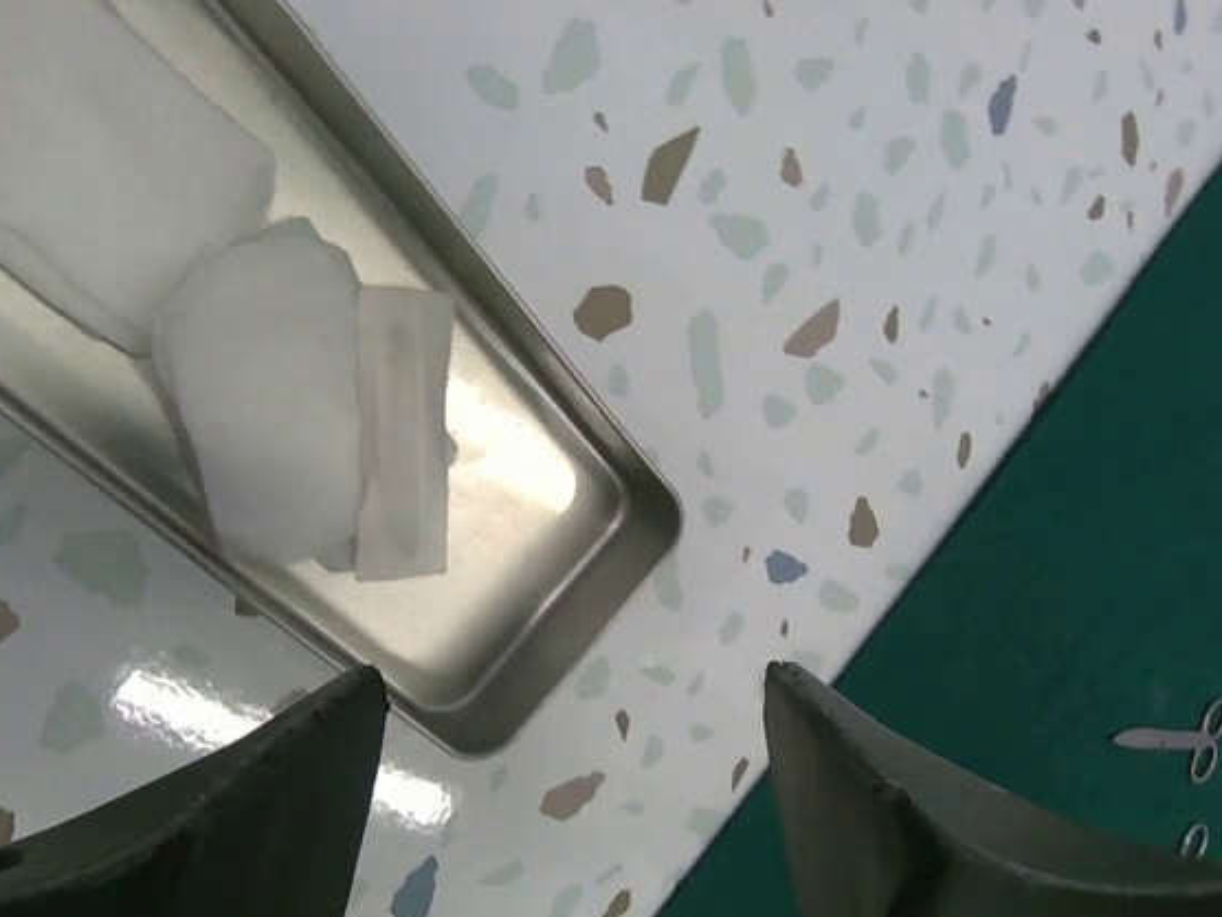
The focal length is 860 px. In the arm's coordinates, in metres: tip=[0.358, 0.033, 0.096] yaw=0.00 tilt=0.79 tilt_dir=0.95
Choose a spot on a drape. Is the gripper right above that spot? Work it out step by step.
Drape: at (1093, 572)
Where the gripper would land: (419, 567)
Offset right in the image ≈ 0.320 m
Offset up in the image ≈ -0.047 m
Image right, in the arm's axes = (cos(yaw), sin(yaw)) = (cos(0.00), sin(0.00)) = (1.000, 0.000)
Image up, in the arm's axes = (-sin(yaw), cos(yaw)) = (0.000, 1.000)
Move = offset right × image right + offset up × image up = 0.320 × (1.000, 0.000) + (-0.047) × (0.000, 1.000) = (0.320, -0.047) m
Goal = tip + move = (0.358, 0.033) + (0.320, -0.047) = (0.678, -0.014) m
Distance to move = √(0.320² + (-0.047)²) = 0.323 m
Lined up (within 0.02 m)? 0.323 ≥ 0.02, so no
